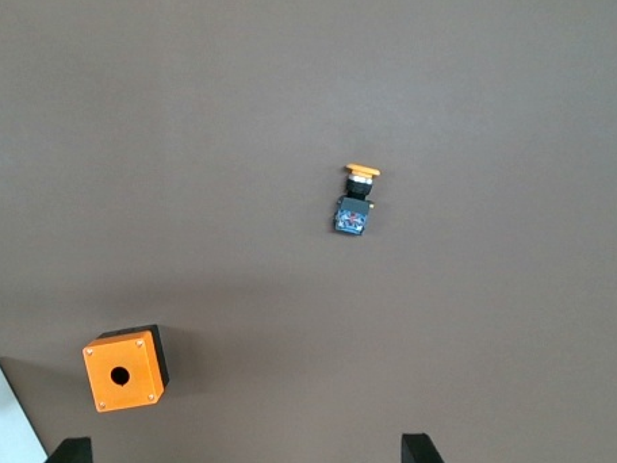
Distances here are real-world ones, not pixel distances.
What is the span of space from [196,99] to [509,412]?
538 millimetres

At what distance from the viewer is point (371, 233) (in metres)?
0.628

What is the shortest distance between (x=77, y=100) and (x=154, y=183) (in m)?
0.131

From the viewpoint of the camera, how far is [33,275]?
24.47 inches

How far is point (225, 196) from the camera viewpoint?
619 millimetres

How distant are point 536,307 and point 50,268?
0.592 meters

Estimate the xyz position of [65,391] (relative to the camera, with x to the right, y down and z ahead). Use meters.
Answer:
(-0.307, 0.202, 0.636)

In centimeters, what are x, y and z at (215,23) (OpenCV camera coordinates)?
(-10.6, -23.6, 60.0)

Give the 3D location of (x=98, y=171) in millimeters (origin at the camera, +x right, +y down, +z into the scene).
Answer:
(-250, -72, 613)

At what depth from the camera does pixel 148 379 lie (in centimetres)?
57.4

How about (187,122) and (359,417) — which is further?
(359,417)

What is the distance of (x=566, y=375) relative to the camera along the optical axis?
65.1cm

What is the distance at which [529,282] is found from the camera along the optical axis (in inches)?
25.13

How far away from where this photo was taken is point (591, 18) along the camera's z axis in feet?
2.005

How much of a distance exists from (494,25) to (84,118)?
19.01 inches

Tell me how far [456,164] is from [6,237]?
54.7 centimetres

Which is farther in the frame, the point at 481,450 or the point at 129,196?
the point at 481,450

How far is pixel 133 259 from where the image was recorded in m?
0.623

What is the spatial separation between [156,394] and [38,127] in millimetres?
342

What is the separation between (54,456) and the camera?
0.431 ft

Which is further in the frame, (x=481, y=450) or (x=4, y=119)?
(x=481, y=450)
